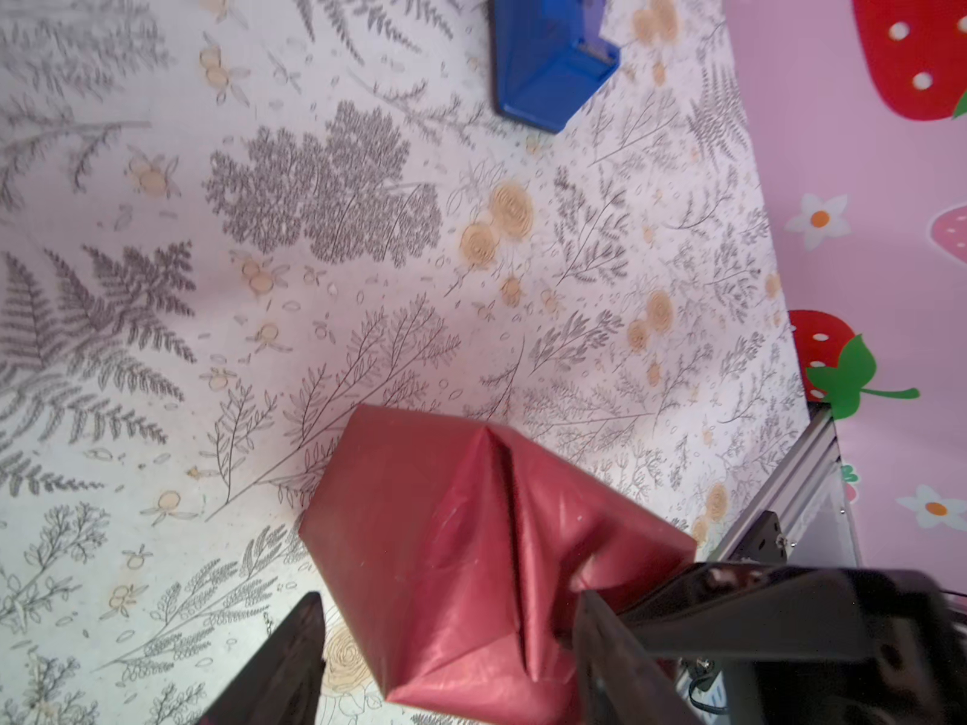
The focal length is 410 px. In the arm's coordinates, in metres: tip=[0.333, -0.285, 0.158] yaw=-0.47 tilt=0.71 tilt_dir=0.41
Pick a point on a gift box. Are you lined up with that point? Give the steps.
Gift box: at (459, 534)
Spot straight below the gripper: (408, 577)
Offset right in the image ≈ 0.014 m
Offset up in the image ≈ 0.010 m
Image right, in the arm's axes = (cos(yaw), sin(yaw)) = (cos(-0.47), sin(-0.47)) = (0.892, -0.453)
Image up, in the arm's axes = (-sin(yaw), cos(yaw)) = (0.453, 0.892)
Move = offset right × image right + offset up × image up = 0.014 × (0.892, -0.453) + 0.010 × (0.453, 0.892) = (0.017, 0.003) m
Goal = tip + move = (0.333, -0.285) + (0.017, 0.003) = (0.350, -0.282) m
Length of the move = √(0.017² + 0.003²) = 0.017 m
Lined up (within 0.02 m)? 0.017 < 0.02, so yes
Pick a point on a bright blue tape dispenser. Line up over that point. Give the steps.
Bright blue tape dispenser: at (556, 61)
Spot straight below the gripper: (408, 577)
Offset right in the image ≈ 0.125 m
Offset up in the image ≈ 0.243 m
Image right, in the arm's axes = (cos(yaw), sin(yaw)) = (cos(-0.47), sin(-0.47)) = (0.892, -0.453)
Image up, in the arm's axes = (-sin(yaw), cos(yaw)) = (0.453, 0.892)
Move = offset right × image right + offset up × image up = 0.125 × (0.892, -0.453) + 0.243 × (0.453, 0.892) = (0.222, 0.160) m
Goal = tip + move = (0.333, -0.285) + (0.222, 0.160) = (0.555, -0.125) m
Length of the move = √(0.222² + 0.160²) = 0.274 m
Lined up to begin with (within 0.02 m)? 0.274 ≥ 0.02, so no
